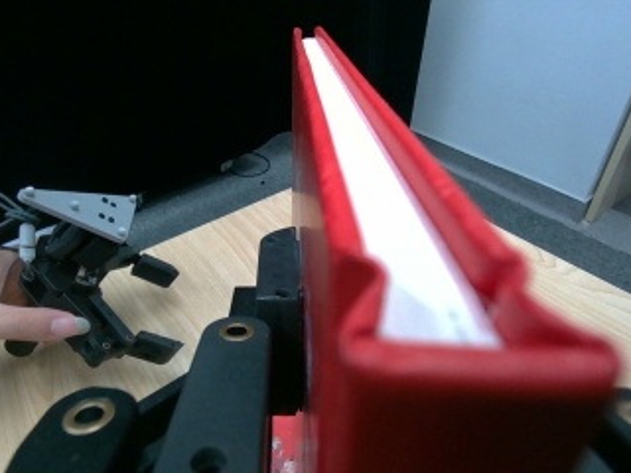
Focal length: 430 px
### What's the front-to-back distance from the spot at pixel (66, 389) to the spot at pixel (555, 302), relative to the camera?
Approximately 6.8 centimetres.

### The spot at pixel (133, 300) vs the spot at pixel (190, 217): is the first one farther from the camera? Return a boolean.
false

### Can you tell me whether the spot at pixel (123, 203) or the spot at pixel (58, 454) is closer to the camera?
That's the spot at pixel (58, 454).

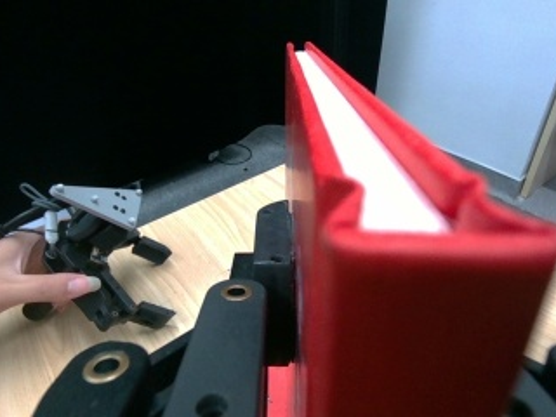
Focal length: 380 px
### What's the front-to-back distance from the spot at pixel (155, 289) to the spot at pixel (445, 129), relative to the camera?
Approximately 118.0 centimetres.

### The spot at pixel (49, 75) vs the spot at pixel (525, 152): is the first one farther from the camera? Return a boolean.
false

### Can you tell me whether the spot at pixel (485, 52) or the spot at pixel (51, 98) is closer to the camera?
That's the spot at pixel (51, 98).

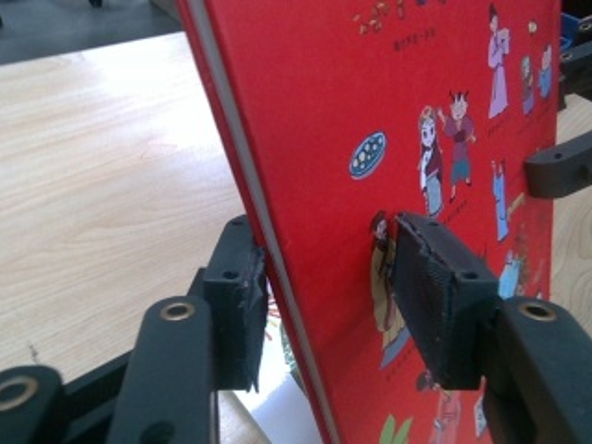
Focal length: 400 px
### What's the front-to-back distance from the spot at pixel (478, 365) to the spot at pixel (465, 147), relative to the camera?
Approximately 5.4 centimetres.

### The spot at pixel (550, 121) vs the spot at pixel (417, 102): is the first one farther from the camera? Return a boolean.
true

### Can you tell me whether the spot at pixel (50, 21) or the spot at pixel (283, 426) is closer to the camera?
That's the spot at pixel (283, 426).

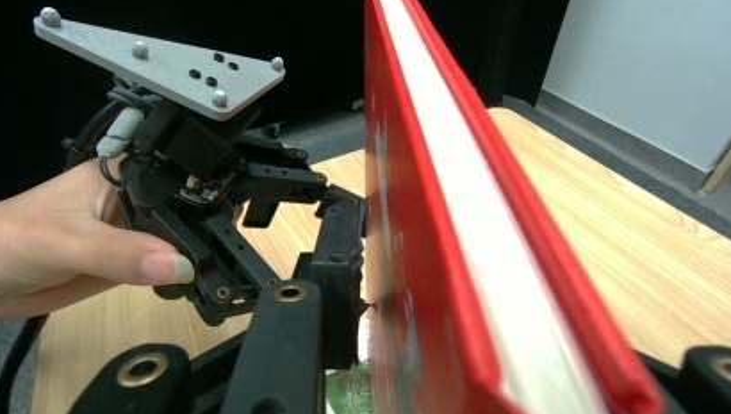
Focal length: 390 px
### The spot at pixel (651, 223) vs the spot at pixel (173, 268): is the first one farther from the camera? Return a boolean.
true

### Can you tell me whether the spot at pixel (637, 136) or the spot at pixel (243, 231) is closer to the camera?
That's the spot at pixel (243, 231).

